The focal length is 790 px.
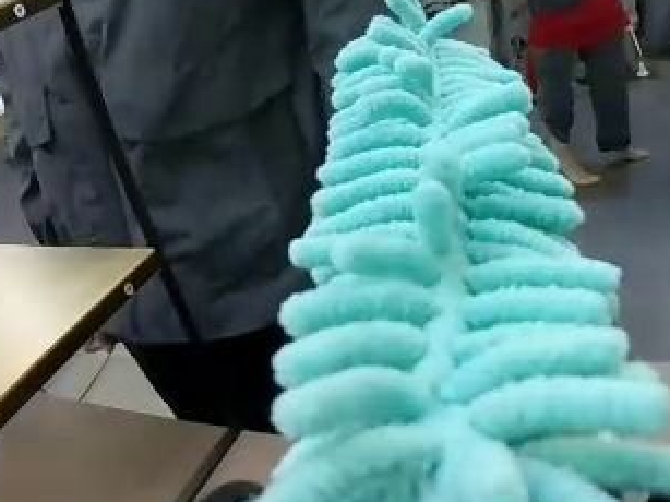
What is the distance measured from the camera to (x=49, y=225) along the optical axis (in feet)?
2.72

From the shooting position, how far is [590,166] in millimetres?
2431

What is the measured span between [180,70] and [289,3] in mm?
113

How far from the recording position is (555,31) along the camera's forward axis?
213.5 centimetres

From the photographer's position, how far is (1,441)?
0.64 m

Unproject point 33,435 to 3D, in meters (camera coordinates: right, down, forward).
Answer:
(-0.263, 0.163, 0.642)

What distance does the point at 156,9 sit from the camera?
0.61 meters

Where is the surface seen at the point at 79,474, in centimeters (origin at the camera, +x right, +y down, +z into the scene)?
(-20.1, 17.6, 57.9)

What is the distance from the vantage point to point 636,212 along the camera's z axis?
212.7cm

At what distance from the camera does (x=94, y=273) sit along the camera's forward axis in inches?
19.27

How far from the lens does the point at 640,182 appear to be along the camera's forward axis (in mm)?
2263

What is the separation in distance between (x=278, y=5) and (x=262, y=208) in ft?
0.58

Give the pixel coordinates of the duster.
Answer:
[446,345]

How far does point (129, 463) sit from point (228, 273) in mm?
205
